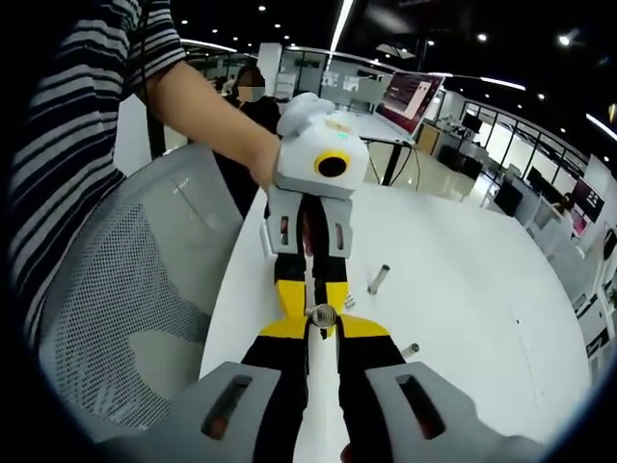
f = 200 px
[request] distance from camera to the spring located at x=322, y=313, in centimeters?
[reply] It's 12.1cm away.
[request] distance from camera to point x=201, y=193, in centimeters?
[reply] It's 28.6cm away.
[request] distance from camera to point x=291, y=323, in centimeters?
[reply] It's 9.8cm away.
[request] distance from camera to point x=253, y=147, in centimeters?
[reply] It's 21.8cm away.
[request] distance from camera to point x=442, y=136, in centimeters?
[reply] It's 379.0cm away.
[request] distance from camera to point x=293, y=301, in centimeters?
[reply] It's 14.5cm away.
